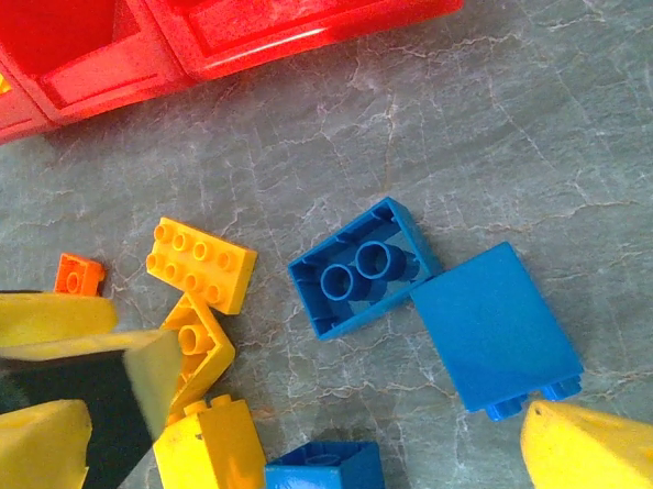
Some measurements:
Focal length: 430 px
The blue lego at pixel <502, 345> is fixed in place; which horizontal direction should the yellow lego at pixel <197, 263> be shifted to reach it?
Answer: right
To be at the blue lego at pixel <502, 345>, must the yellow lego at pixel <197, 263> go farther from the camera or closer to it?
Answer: closer
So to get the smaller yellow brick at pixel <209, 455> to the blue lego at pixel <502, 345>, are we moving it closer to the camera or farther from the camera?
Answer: closer
